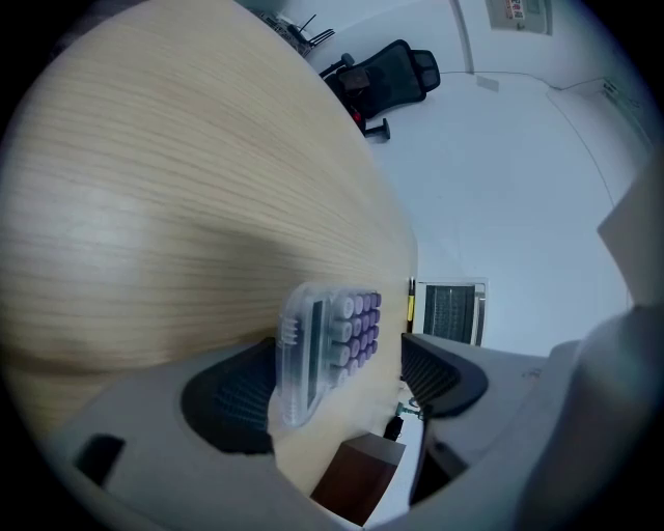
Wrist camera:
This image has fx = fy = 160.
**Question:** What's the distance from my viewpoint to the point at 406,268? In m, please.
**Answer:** 0.480

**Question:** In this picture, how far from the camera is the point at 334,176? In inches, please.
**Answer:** 6.1

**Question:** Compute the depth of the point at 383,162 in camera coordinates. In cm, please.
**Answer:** 94.5

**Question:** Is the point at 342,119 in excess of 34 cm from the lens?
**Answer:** No

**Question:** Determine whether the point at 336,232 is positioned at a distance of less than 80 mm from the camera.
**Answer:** No

